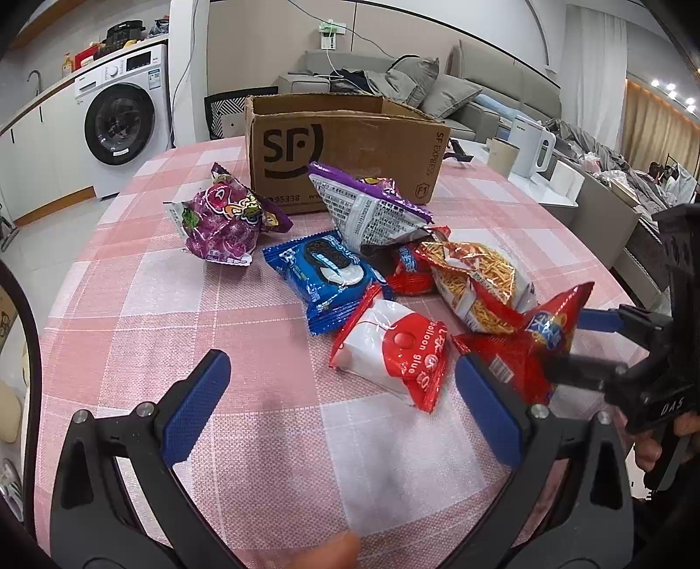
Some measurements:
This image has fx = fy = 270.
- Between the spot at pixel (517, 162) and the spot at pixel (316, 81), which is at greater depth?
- the spot at pixel (316, 81)
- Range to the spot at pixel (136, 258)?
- 25.9 centimeters
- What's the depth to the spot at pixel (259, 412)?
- 16.4 centimeters
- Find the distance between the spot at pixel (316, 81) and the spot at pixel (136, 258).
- 156.9 centimeters
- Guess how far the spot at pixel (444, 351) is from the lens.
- 19.0 centimeters
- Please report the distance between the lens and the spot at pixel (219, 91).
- 185.5 centimeters
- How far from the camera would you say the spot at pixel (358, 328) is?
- 18.8 centimeters
